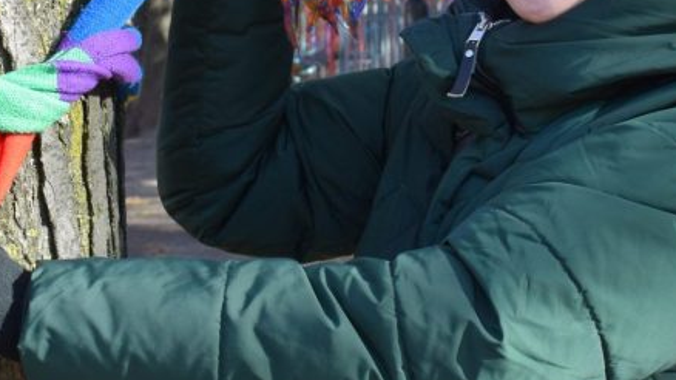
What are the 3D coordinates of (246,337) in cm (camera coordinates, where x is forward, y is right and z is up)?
(173, -10, -16)

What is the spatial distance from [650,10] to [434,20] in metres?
0.37

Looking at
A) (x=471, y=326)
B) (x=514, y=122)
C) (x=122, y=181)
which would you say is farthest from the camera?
(x=122, y=181)

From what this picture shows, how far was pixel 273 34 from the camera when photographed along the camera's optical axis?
2491 mm

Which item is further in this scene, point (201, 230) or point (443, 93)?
point (201, 230)

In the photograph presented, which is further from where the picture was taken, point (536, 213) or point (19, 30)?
point (19, 30)

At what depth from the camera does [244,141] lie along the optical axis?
247 centimetres

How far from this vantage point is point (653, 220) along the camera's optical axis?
179 centimetres

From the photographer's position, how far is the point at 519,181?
74.1 inches

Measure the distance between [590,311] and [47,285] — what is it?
0.60 meters

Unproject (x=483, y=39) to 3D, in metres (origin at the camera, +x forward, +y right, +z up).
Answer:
(2.09, 0.19, 0.20)

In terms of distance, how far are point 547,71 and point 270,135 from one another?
63 cm

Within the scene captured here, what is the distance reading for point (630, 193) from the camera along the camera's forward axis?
5.90 feet

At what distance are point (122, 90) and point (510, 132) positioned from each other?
616 mm

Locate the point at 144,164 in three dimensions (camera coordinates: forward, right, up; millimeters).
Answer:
(14880, -1797, 239)

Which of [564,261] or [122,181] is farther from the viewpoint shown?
[122,181]

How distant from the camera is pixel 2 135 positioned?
6.98 ft

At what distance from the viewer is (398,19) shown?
20107 mm

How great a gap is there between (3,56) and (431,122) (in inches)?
23.7

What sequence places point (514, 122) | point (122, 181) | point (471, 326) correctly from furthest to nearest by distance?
point (122, 181) → point (514, 122) → point (471, 326)

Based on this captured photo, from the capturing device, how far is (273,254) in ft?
8.22

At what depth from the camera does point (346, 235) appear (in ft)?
8.35

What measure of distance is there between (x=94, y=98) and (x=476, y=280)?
0.80 metres
